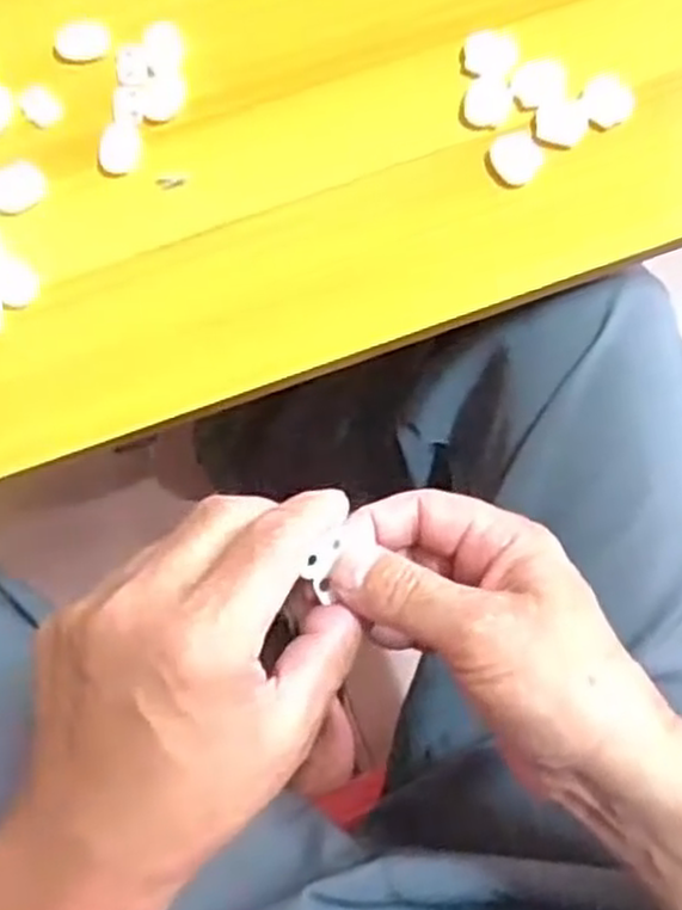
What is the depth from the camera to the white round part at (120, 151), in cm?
38.7
